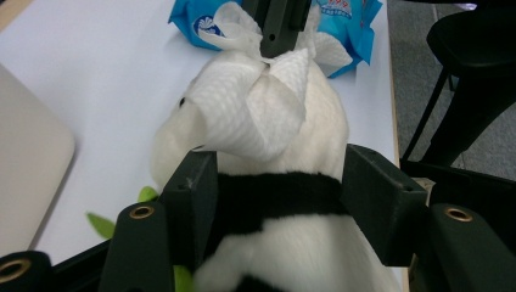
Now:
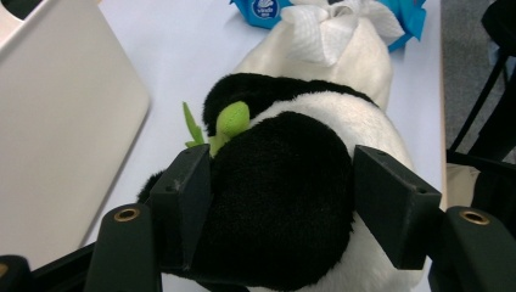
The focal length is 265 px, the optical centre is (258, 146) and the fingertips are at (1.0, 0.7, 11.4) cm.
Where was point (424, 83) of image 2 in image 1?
[376, 97]
